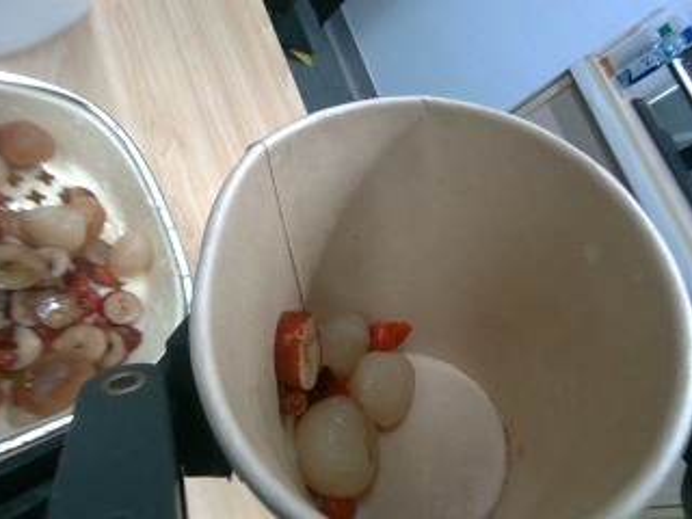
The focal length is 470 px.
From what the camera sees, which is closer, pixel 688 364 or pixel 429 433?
pixel 688 364

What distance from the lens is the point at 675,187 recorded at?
1.319 metres

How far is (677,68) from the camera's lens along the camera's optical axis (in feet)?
4.702

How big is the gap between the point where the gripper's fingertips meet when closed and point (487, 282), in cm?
2.8

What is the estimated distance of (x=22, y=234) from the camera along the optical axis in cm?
18.4

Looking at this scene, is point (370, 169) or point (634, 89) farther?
point (634, 89)

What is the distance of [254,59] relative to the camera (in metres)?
0.510

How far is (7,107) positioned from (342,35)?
1.809 meters

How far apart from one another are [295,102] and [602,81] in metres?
1.086

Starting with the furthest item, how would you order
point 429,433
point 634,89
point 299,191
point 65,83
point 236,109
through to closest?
point 634,89, point 236,109, point 65,83, point 429,433, point 299,191

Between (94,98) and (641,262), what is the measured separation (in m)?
0.396

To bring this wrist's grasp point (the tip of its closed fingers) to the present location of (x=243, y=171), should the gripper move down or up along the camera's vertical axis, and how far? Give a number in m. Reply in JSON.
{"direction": "up", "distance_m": 0.024}

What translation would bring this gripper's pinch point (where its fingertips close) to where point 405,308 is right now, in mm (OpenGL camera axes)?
(4, -7, -38)

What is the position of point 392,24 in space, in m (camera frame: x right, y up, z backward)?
(0.167, 0.833, -1.655)

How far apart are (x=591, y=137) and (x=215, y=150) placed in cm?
118.4

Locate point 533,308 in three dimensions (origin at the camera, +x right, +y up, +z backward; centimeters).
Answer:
(4.6, -1.2, -11.2)

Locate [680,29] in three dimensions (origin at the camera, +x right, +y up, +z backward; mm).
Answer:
(897, 619, -1206)

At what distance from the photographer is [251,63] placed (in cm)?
50.5

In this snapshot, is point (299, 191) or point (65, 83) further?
point (65, 83)

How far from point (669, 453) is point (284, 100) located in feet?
1.677

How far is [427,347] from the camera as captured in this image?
157mm

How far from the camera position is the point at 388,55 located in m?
1.683

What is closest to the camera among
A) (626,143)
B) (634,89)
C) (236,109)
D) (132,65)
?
(132,65)

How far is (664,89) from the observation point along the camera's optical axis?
1691 millimetres

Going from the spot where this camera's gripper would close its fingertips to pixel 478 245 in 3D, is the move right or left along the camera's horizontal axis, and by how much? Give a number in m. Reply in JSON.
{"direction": "right", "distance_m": 0.020}

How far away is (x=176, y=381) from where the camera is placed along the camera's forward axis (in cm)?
7.6

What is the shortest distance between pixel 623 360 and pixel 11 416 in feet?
0.615
